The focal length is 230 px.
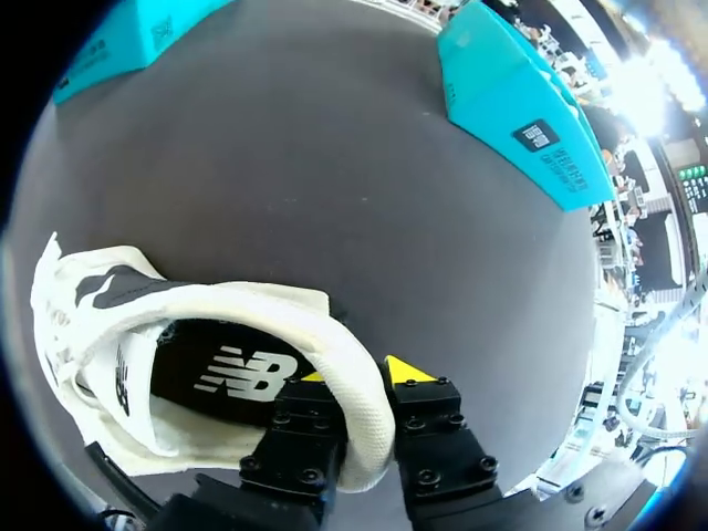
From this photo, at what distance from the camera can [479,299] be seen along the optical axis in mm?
226

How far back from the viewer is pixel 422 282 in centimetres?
19.9

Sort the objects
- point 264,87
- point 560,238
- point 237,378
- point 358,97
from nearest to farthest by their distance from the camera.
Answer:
point 237,378 → point 264,87 → point 358,97 → point 560,238

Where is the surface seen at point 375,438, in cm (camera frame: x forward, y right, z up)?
(6.5, 0.2, -5.7)

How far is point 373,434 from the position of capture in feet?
0.214

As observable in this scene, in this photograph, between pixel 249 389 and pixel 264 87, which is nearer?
pixel 249 389

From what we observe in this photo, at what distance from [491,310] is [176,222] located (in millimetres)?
310

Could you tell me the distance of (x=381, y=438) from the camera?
0.213ft

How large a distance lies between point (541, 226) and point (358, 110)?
0.324 m

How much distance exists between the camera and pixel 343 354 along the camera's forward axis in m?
0.074

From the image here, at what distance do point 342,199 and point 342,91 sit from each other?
128 mm

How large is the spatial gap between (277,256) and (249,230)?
1.11 inches

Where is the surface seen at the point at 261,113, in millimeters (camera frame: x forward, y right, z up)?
(154, -95, 140)

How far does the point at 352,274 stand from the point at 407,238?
0.059 metres

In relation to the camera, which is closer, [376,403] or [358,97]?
[376,403]

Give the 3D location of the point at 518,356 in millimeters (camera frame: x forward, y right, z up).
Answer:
(254, 201, -114)

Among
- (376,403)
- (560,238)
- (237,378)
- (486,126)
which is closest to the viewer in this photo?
(376,403)

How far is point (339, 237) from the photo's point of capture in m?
0.174

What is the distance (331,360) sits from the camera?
72 millimetres

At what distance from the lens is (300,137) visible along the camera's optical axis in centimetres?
16.7

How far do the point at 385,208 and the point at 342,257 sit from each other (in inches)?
2.24

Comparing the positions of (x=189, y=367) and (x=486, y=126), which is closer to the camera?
(x=189, y=367)

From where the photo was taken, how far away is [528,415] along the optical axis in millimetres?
271
